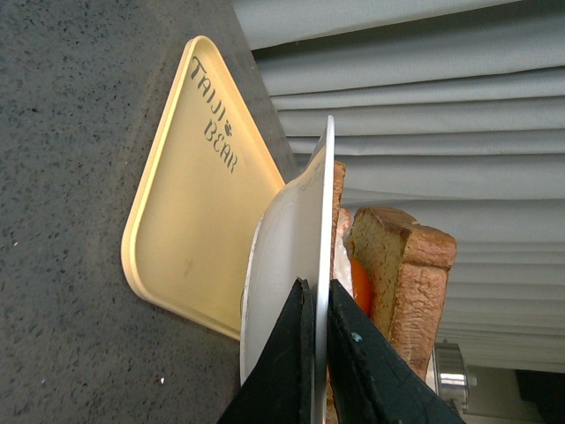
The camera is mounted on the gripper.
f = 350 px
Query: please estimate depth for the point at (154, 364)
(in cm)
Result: Roughly 22.2 centimetres
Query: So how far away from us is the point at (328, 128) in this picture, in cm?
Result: Roughly 12.3 centimetres
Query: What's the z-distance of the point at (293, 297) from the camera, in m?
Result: Roughly 0.090 metres
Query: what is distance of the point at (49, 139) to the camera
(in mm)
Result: Roughly 162 millimetres
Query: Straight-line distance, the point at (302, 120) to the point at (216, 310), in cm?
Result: Roughly 33.1 centimetres
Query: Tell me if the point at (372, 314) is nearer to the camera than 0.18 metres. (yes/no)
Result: Yes
